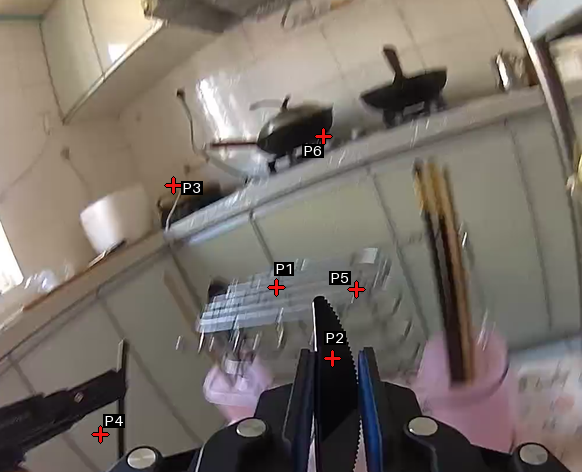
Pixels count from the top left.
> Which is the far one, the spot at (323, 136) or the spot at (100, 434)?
the spot at (323, 136)
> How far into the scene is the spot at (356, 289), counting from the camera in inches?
approximately 7.8 inches
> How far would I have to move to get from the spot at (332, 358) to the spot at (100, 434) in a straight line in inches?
approximately 40.2 inches
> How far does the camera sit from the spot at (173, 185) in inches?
approximately 74.6 inches
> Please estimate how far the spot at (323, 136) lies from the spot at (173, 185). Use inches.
approximately 38.2 inches
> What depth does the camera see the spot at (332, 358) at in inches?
approximately 4.3 inches
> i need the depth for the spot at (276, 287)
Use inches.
approximately 10.2 inches
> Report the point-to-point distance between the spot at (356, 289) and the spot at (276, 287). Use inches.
approximately 3.0 inches
